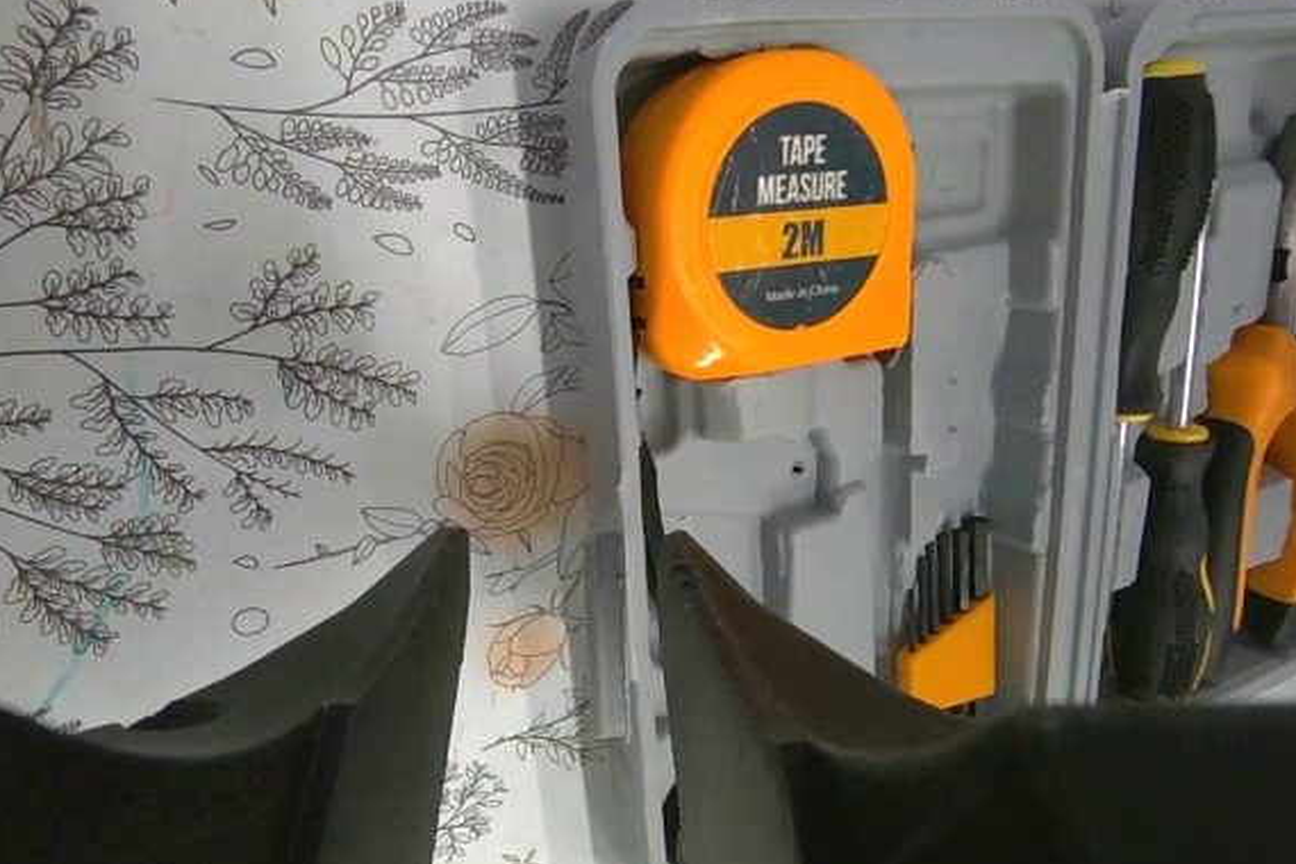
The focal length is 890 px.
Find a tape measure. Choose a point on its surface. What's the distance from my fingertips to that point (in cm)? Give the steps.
Where the fingertips would meet: pixel (558, 547), depth ≈ 14.9 cm
Tape measure: pixel (769, 162), depth ≈ 15.4 cm
Forward = object depth - fingertip depth = 15.4 - 14.9 = 0.5 cm
Right of the fingertips ≈ 3.7 cm
Down from the fingertips ≈ -6.6 cm
Distance = √(forward² + right² + down²) = √(0.5² + 3.7² + (-6.6)²) = 7.6 cm
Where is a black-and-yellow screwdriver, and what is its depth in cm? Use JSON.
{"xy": [1162, 612], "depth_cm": 24.0}
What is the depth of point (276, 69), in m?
0.144
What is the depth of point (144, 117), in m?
0.138
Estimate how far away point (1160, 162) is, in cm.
19.7
